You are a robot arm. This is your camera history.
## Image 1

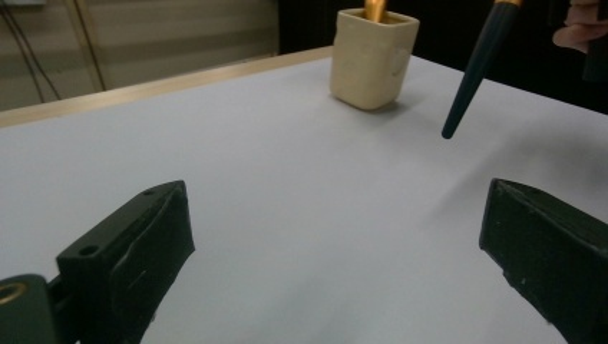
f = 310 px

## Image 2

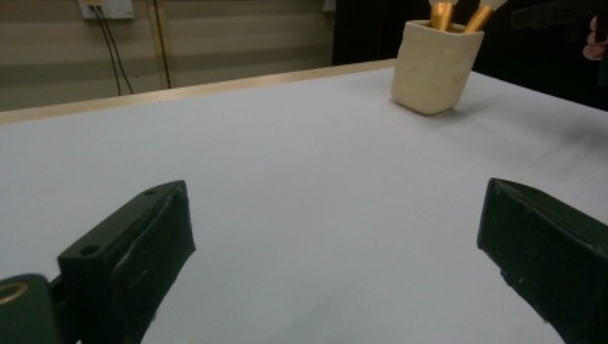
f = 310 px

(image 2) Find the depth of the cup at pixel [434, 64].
391 millimeters.

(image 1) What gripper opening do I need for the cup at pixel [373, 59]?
98 millimeters.

